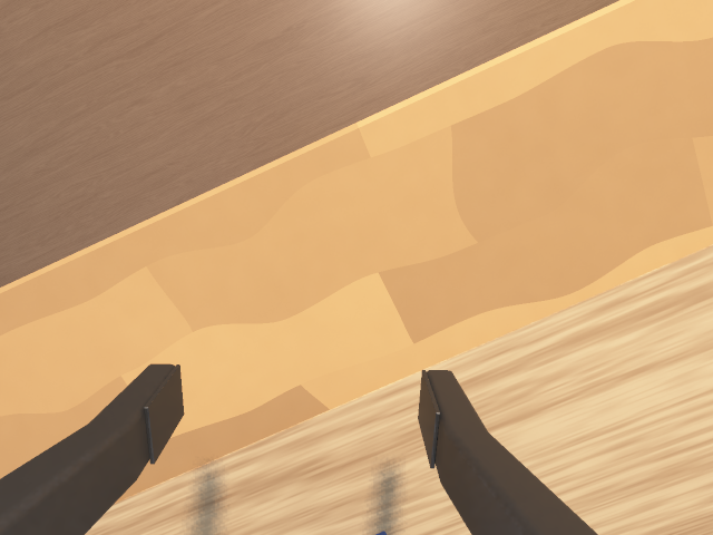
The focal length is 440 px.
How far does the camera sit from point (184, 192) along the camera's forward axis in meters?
1.095

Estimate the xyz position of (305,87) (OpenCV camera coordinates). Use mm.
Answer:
(-119, -421, 1021)

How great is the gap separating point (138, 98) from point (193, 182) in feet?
0.736

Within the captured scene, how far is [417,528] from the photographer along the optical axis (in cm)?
19.2

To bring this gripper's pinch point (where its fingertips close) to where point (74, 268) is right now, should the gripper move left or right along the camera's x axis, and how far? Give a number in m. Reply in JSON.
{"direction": "left", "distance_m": 0.091}

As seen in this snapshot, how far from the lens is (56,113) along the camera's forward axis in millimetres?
1049

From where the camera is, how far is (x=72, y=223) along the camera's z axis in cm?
112.3

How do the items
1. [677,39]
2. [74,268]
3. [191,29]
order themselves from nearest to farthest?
[677,39]
[74,268]
[191,29]

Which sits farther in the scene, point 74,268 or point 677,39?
point 74,268

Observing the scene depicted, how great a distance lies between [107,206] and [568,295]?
1.196 metres

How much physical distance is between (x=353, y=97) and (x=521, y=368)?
96.3 cm

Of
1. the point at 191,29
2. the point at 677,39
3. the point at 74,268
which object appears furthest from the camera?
the point at 191,29

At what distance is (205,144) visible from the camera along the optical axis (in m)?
1.062

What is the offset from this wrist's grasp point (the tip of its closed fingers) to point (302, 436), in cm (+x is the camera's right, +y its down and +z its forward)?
(-0.8, 3.7, 6.5)

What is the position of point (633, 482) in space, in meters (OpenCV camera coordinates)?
(0.116, 0.090, 0.183)

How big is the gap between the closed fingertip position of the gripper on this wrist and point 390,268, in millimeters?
62

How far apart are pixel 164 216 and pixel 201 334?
1.85 inches

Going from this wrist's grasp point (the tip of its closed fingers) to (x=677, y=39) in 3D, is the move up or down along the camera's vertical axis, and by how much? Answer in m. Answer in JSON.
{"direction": "up", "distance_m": 0.105}

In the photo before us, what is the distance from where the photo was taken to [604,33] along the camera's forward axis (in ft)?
0.453

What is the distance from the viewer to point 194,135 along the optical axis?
1056 mm

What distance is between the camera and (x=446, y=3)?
0.967 metres

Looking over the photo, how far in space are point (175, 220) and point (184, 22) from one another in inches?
41.03

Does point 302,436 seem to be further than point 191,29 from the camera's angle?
No

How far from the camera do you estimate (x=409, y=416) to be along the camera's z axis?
0.580 feet

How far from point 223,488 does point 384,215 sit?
0.449ft

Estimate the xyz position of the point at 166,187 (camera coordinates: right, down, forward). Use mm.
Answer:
(-476, -199, 1093)

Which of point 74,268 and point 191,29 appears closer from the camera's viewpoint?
point 74,268
